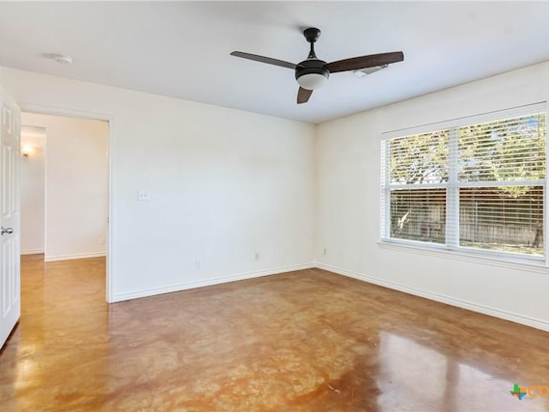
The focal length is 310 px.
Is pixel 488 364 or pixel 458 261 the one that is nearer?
pixel 488 364

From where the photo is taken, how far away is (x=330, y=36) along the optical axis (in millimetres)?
2419

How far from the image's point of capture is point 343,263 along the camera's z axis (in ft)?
16.2

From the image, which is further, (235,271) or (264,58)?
(235,271)

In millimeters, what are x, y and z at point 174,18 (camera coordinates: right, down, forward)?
(-722, -1352, 2238)

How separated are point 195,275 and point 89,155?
3.97m

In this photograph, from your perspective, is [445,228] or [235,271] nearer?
[445,228]

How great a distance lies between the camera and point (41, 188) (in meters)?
6.96

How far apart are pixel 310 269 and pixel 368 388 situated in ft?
10.9

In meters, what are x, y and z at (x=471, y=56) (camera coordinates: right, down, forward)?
(1.78, -1.35, 2.72)

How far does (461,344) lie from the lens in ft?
8.38

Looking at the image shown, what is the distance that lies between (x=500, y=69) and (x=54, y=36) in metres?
4.03

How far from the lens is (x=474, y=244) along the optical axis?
3418mm

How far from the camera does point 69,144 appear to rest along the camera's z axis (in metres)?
6.22

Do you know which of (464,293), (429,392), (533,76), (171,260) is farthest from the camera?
(171,260)

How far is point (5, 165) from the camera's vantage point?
268 cm

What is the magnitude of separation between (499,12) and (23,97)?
14.1 feet

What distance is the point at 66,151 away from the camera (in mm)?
6197

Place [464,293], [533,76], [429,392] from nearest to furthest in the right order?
[429,392] → [533,76] → [464,293]

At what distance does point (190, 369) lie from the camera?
7.38ft

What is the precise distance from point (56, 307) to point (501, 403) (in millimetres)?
4187

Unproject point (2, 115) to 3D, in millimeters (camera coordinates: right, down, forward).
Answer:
(-2187, -730, 2538)

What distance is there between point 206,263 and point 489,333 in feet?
11.1
